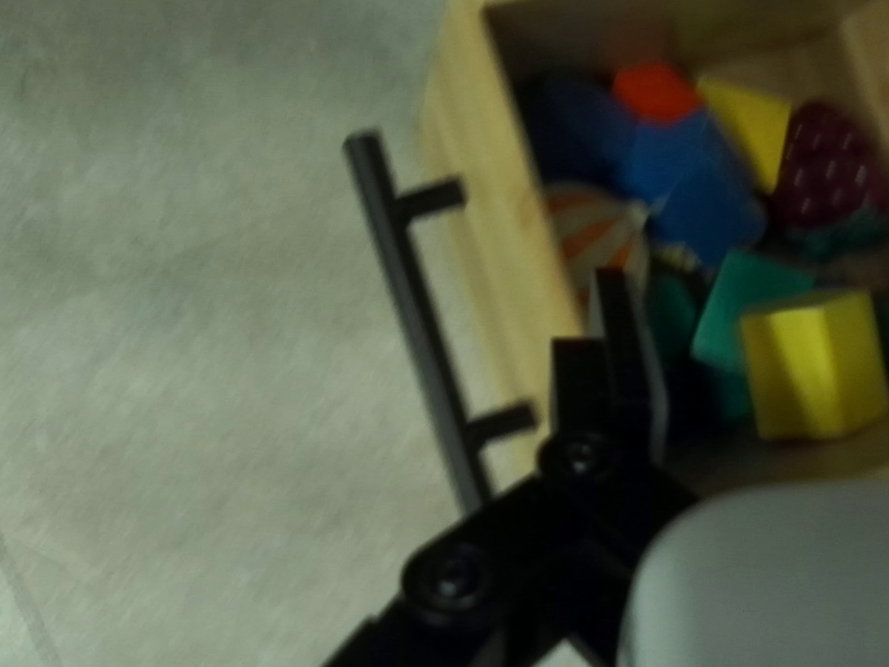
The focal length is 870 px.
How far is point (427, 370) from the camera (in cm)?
27.0
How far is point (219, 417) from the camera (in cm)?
33.4
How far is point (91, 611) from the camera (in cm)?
31.9
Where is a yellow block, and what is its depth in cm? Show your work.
Location: (811, 337)
Edges: (748, 378), (880, 354)
Apparent span = sqrt((880 - 748)^2 + (378 - 354)^2) = 134 px
True span: about 4.2 cm
Distance from the camera = focal length * true span / apparent span = 870 * 4.2 / 134 = 27.3 cm
